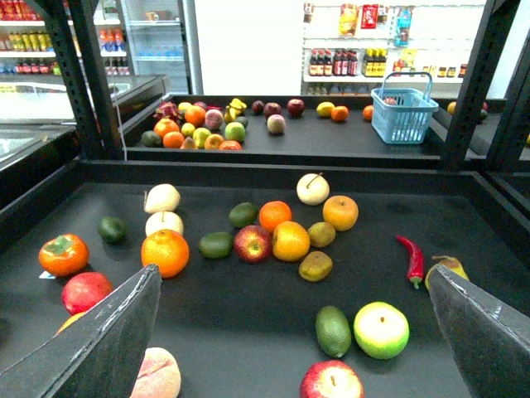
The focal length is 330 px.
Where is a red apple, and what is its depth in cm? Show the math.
Pixel: (252, 242)
Edge pixels: (233, 244), (271, 244)
Span in the image = 271 - 233 = 38 px
Actual span: about 7.9 cm
Depth = focal length * actual span / span in the image = 330 * 7.9 / 38 = 68.6 cm
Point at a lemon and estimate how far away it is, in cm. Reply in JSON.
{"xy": [289, 240], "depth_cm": 69.3}
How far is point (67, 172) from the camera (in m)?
0.961
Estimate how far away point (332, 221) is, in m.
0.797
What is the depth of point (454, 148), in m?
0.998
